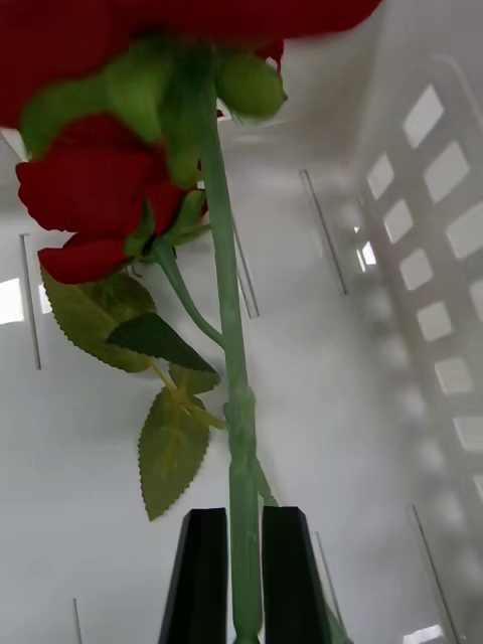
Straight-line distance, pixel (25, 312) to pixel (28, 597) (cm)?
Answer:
13.1 cm.
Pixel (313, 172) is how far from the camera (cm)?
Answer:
22.8 cm.
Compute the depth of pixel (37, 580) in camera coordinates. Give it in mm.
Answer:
174 mm.
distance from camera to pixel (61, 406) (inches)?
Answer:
7.4 in.
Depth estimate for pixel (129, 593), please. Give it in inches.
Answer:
6.8 in.
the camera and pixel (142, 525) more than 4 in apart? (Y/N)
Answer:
Y.
